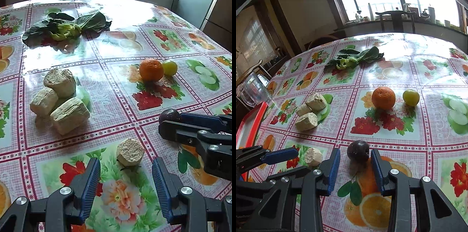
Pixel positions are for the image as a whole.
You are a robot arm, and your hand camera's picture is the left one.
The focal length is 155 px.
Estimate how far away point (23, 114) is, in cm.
14.6
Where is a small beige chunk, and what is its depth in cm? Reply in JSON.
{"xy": [130, 152], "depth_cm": 13.2}
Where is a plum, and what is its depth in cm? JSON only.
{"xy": [169, 114], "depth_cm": 16.3}
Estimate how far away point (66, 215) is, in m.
0.06
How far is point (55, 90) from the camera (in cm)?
15.2
